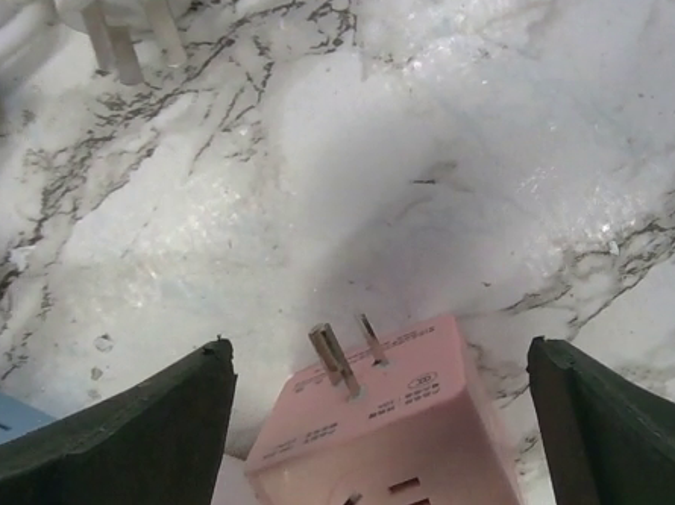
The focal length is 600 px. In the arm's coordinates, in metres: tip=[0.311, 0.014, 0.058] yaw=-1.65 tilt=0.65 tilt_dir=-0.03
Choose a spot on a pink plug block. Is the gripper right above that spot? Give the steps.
Pink plug block: at (383, 475)
Spot straight below the gripper: (397, 309)
Gap right in the image ≈ -0.001 m
Gap up in the image ≈ -0.025 m
Image right, in the arm's axes = (cos(yaw), sin(yaw)) = (cos(-1.65), sin(-1.65)) = (-0.079, -0.997)
Image up, in the arm's axes = (-sin(yaw), cos(yaw)) = (0.997, -0.079)
Move = gap right × image right + gap up × image up = -0.001 × (-0.079, -0.997) + (-0.025) × (0.997, -0.079) = (-0.025, 0.003) m
New position = tip + move = (0.311, 0.014) + (-0.025, 0.003) = (0.286, 0.017) m
Distance to move = √((-0.025)² + 0.003²) = 0.025 m
Lined up (within 0.02 m)? 0.025 ≥ 0.02, so no
